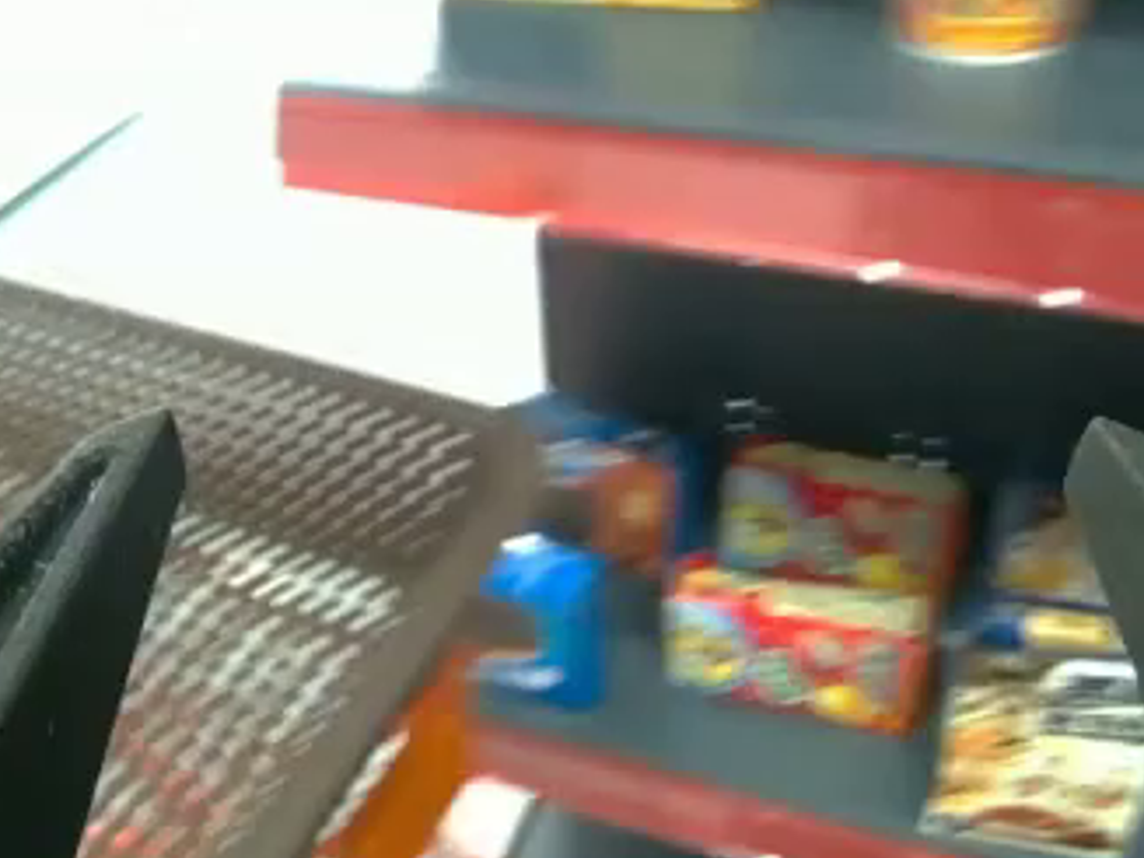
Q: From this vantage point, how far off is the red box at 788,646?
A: Roughly 27.2 inches
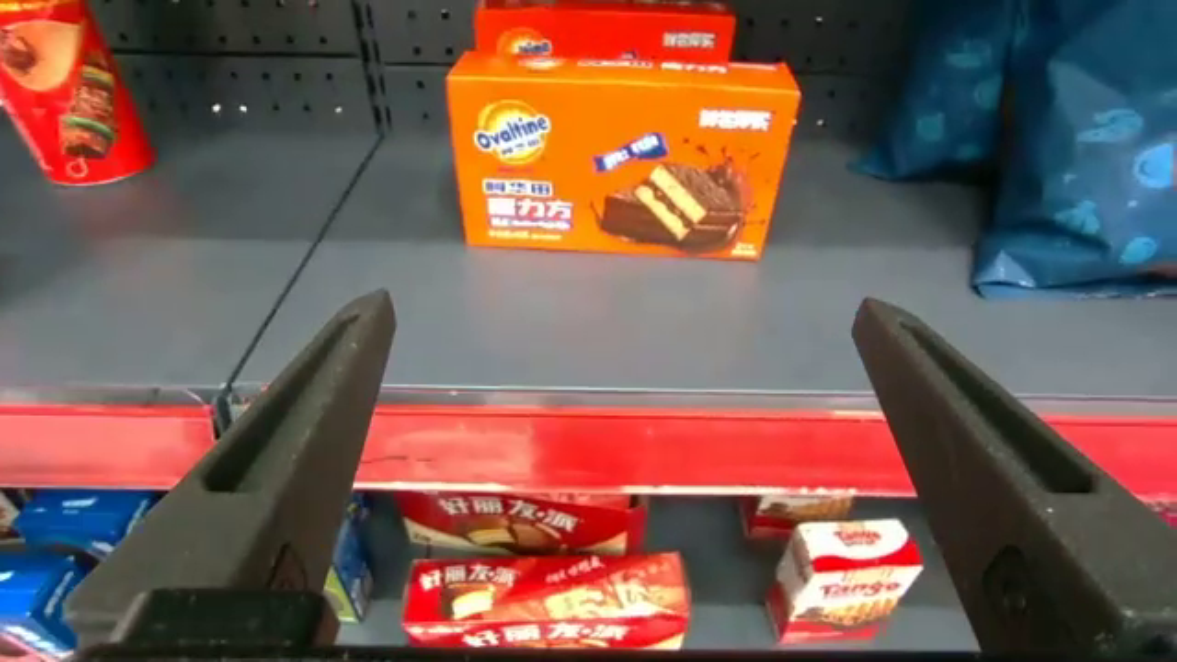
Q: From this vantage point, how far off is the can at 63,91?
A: Roughly 14.7 inches
